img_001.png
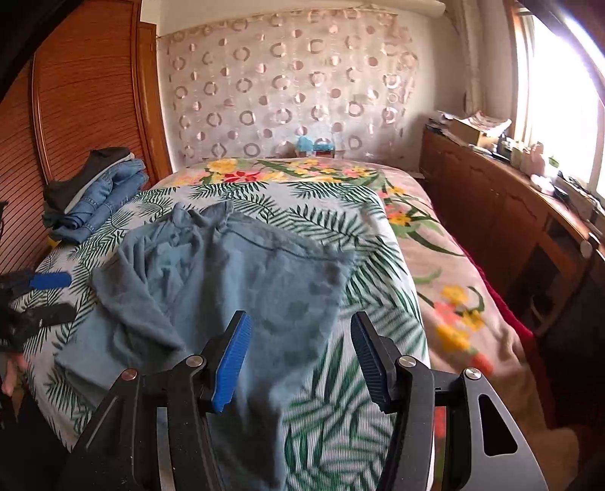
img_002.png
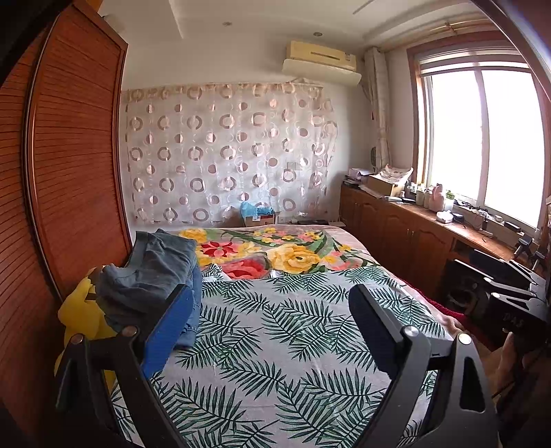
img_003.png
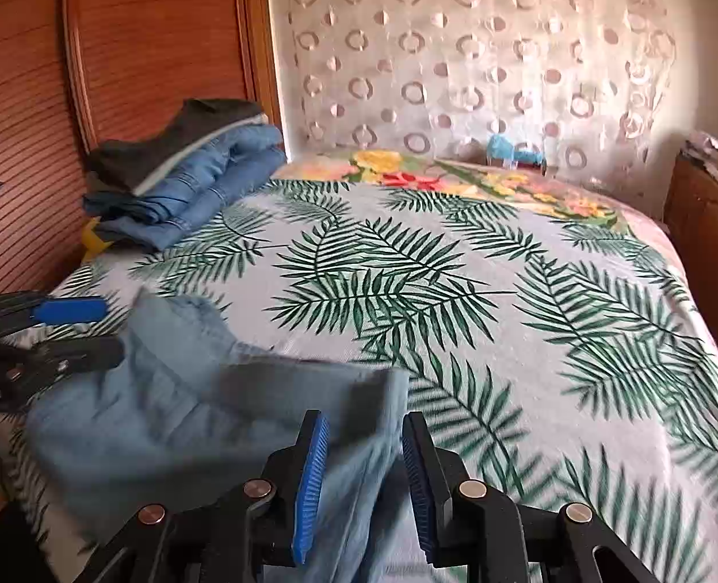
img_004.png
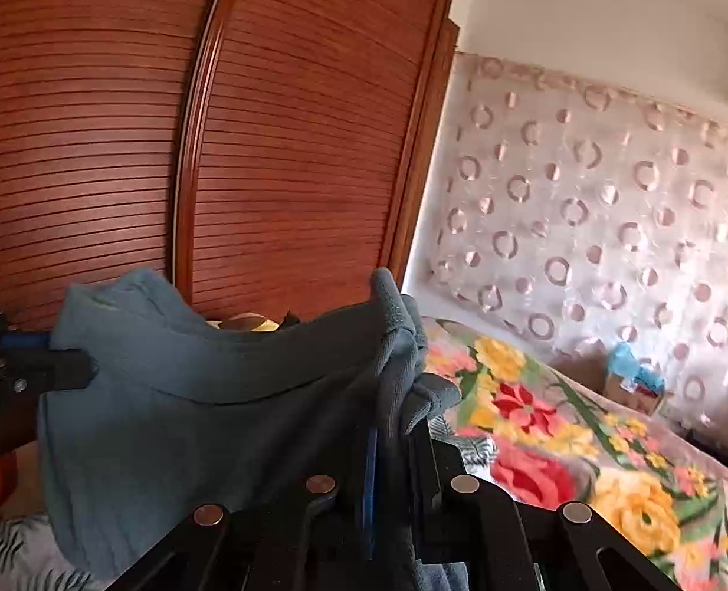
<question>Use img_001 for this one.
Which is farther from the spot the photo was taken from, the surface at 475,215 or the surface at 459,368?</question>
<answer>The farther one is the surface at 475,215.</answer>
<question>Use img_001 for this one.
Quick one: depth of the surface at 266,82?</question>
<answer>The surface at 266,82 sits about 61.0 in away.</answer>
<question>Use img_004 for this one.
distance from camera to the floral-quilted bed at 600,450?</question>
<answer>30.2 in, roughly.</answer>
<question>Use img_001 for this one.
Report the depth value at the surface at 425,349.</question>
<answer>It's roughly 6.4 in from the lens.</answer>
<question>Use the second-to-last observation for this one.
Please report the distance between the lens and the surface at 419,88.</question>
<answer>I'd say 70.1 in.</answer>
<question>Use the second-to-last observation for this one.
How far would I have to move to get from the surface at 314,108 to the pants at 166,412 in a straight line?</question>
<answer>My estimate is 90.4 in.</answer>
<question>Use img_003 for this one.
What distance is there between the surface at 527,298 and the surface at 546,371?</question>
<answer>About 2.9 in.</answer>
